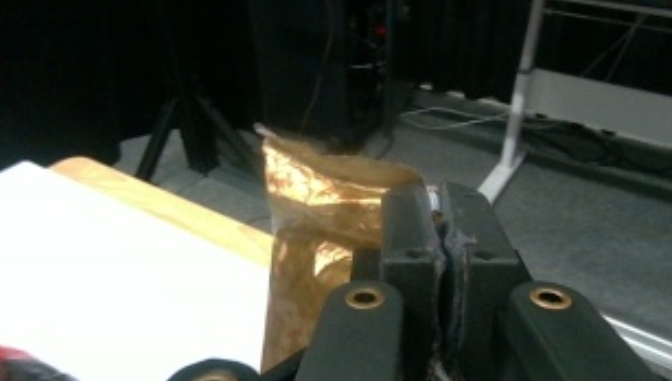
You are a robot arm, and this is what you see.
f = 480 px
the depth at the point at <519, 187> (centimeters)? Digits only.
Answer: 166.2
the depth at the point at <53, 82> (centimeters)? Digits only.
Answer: 137.8
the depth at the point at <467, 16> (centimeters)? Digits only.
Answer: 198.6
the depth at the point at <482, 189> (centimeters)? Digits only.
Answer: 161.0
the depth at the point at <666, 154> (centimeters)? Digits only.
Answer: 180.0
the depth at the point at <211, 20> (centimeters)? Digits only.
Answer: 151.9
